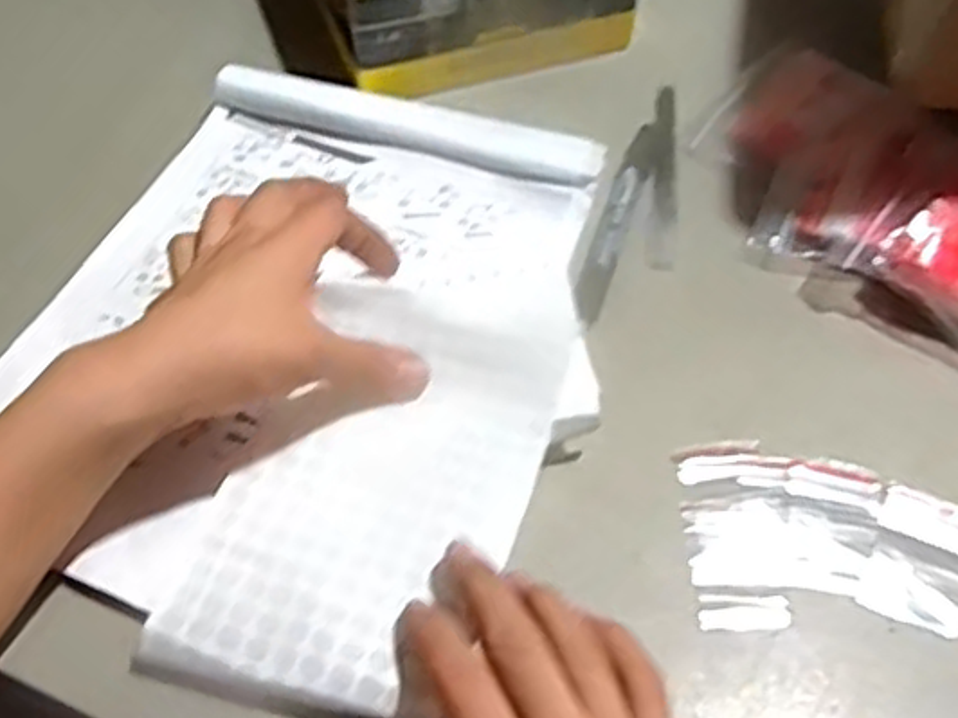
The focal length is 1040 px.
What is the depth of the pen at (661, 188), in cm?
56.8
